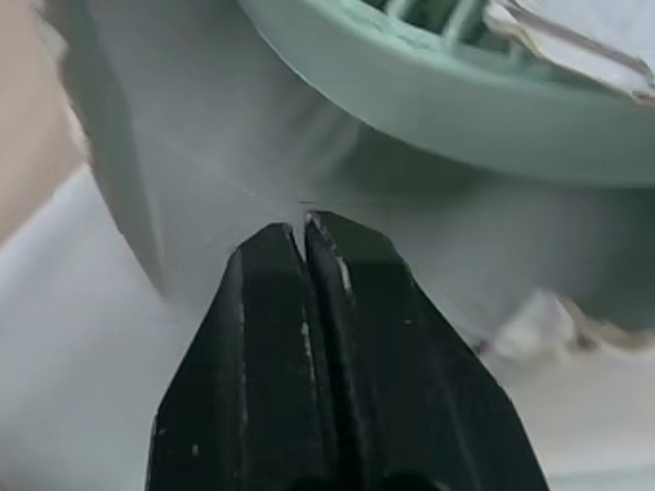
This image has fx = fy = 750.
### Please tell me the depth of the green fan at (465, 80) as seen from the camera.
Seen from the camera, the green fan at (465, 80) lies at a depth of 10.1cm.

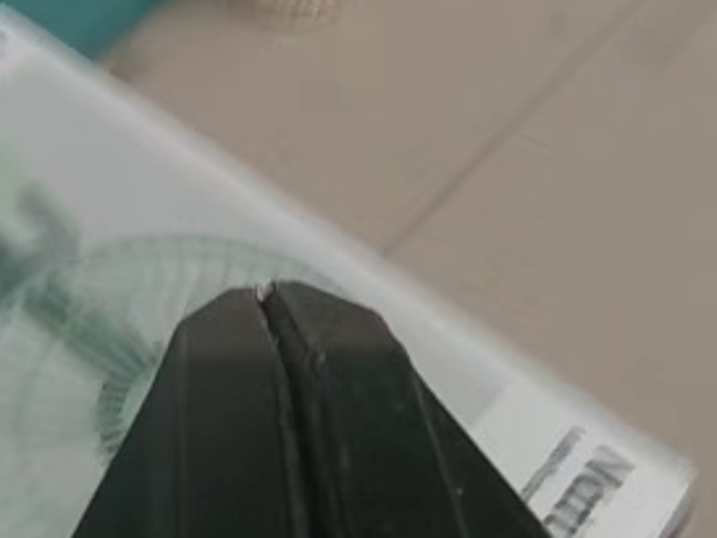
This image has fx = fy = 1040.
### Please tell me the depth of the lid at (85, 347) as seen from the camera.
Seen from the camera, the lid at (85, 347) lies at a depth of 24.4cm.

